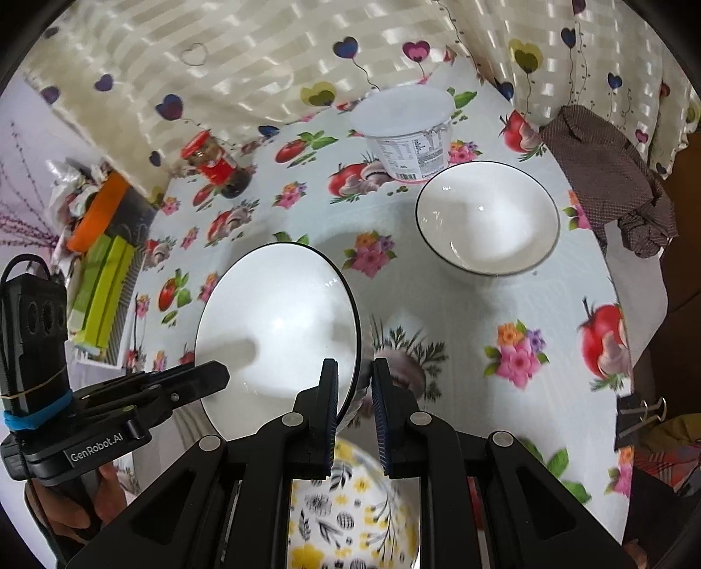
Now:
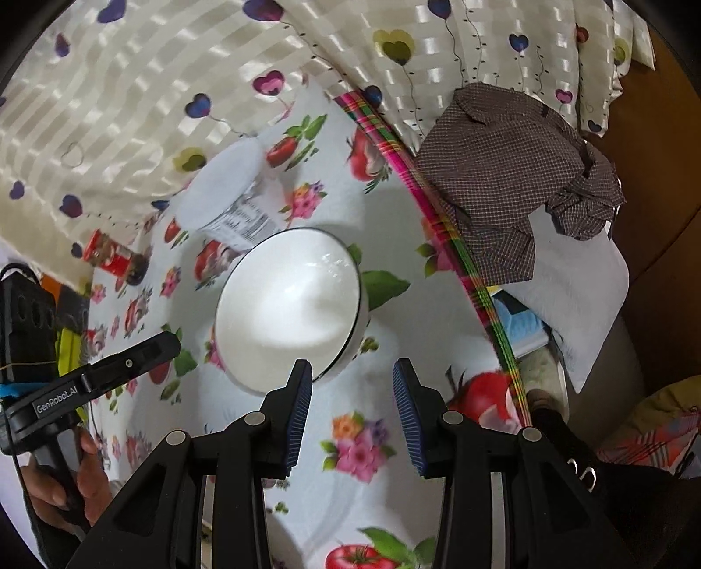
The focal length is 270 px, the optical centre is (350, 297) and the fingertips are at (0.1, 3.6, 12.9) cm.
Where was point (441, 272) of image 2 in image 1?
[581, 229]
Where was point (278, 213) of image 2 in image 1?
[447, 154]
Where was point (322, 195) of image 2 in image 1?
[477, 153]
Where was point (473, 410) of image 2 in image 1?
[599, 332]
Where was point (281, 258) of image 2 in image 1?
[488, 180]
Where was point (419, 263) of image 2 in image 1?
[565, 220]
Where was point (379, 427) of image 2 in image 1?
[537, 336]
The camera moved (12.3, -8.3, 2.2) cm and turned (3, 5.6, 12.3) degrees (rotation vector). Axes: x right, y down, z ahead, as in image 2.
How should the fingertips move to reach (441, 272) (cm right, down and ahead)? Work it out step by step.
Same point in image 1: (581, 229)
Lens distortion: too large to triangulate
Depth by eye ~ 18.9 cm
Right of the camera ~ 6.7 cm
Down from the camera ~ -1.8 cm
From the fingertips = (right, down, depth) - fingertips = (6.7, -1.8, 18.9) - (0.1, 3.6, 12.9) = (6.6, -5.4, 6.0) cm
Would the fingertips close on that exact spot? no
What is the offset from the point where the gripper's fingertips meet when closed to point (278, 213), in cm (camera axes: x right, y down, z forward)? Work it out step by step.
Same point in image 1: (447, 154)
Lens distortion: too large to triangulate
Depth by eye ~ 26.0 cm
Right of the camera ~ -7.3 cm
Down from the camera ~ -8.5 cm
From the fingertips = (right, down, depth) - fingertips = (-7.3, -8.5, 26.0) - (0.1, 3.6, 12.9) = (-7.4, -12.1, 13.1) cm
Would the fingertips close on that exact spot? no
